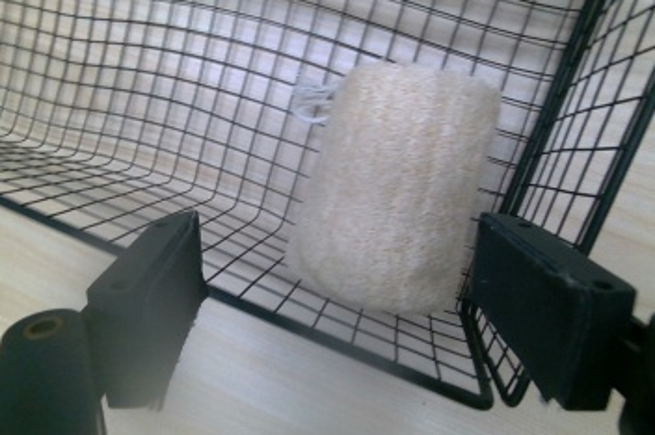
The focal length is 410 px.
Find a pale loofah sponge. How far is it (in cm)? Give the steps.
Pixel: (376, 242)
Edges: (364, 307), (419, 66)
Span in the image = √((419 − 364)² + (307 − 66)²) = 247 px
Real span ≈ 7.9 cm
Depth = focal length × real span / span in the image = 410 × 7.9 / 247 = 13.1 cm
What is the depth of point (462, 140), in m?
0.13
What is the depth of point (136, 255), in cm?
7.7
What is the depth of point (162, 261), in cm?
7.8
